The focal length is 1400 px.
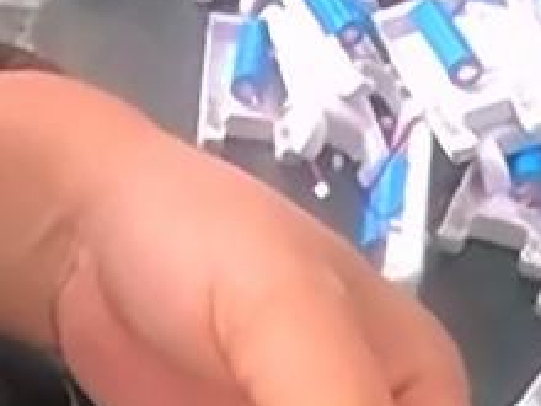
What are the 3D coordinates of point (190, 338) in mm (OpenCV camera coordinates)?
(-16, 27, 276)

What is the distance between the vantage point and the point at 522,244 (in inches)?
19.52

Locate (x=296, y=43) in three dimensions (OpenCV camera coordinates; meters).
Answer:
(0.010, -0.064, 0.569)

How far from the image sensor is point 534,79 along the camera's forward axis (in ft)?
1.723

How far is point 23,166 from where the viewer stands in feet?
1.079

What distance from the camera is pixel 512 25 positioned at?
0.567 m

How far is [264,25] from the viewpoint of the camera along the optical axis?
590mm

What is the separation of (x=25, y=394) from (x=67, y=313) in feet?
0.324

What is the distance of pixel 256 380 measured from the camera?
25.9 cm

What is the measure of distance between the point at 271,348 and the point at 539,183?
0.287 metres

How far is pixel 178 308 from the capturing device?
0.276 m

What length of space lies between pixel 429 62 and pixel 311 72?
0.153 ft

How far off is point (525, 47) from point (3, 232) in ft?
0.923

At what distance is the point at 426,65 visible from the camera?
1.832ft

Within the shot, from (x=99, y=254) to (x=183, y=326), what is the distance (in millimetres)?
36

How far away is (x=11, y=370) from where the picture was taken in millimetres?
411

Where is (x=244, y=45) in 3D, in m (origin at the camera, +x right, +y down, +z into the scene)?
(-0.011, -0.066, 0.590)
